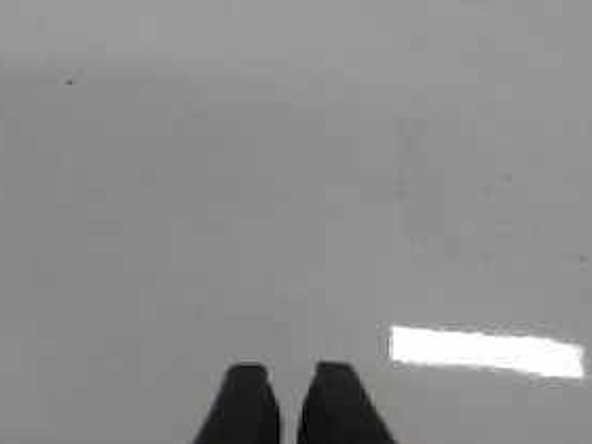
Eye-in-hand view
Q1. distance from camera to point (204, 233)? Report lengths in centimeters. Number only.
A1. 16.2

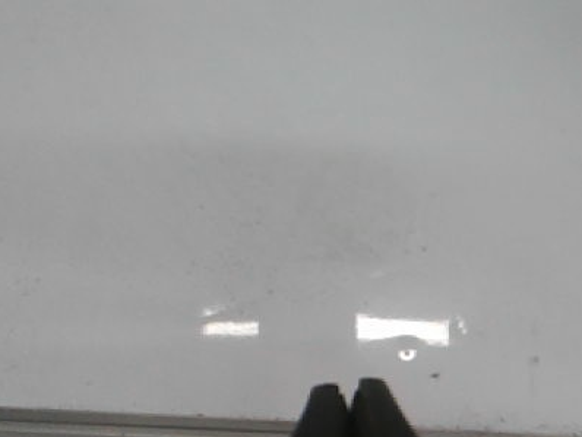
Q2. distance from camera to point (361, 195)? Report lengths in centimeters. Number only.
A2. 18.8

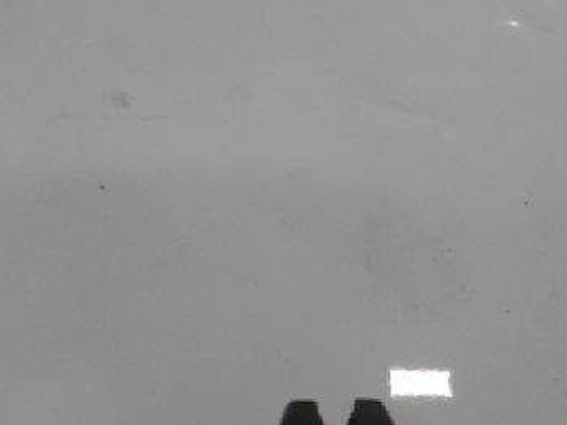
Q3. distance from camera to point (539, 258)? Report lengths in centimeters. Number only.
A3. 15.9

